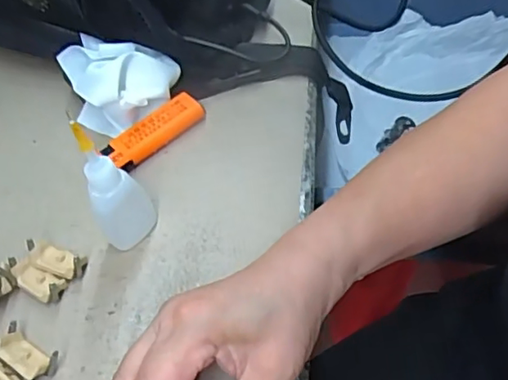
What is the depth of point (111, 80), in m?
0.377
